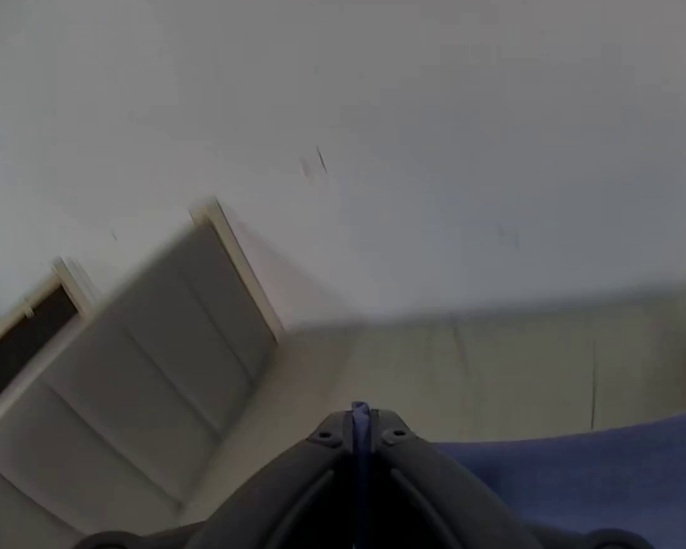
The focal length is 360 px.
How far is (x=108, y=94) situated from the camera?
2.267 ft

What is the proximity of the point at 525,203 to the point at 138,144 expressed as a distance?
2.833 ft

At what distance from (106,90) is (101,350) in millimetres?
645

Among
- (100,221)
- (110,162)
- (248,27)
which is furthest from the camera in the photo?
(100,221)

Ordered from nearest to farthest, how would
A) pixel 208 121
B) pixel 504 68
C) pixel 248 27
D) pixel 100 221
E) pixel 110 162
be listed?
pixel 504 68 → pixel 248 27 → pixel 208 121 → pixel 110 162 → pixel 100 221

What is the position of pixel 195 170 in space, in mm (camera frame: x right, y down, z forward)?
(-334, -231, 745)

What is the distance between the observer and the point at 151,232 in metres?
0.900

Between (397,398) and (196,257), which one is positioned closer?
(397,398)

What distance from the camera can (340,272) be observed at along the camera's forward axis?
31.03 inches

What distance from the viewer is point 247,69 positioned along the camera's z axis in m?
0.585

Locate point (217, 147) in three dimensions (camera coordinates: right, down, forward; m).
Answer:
(-0.267, -0.266, 0.697)

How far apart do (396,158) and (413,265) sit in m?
0.225

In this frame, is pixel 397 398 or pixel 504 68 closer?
pixel 504 68

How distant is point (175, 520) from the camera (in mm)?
504

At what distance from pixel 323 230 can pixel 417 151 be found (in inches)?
10.15

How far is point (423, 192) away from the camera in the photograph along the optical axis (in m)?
0.630

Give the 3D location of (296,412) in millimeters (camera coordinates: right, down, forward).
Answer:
(-91, 266, 658)

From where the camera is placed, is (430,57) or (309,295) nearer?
(430,57)

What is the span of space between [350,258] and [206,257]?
11.96 inches

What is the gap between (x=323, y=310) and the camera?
864mm

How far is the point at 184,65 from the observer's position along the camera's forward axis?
0.608 m

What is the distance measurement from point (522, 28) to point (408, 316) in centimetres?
61.5

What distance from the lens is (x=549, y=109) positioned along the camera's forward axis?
1.567 ft
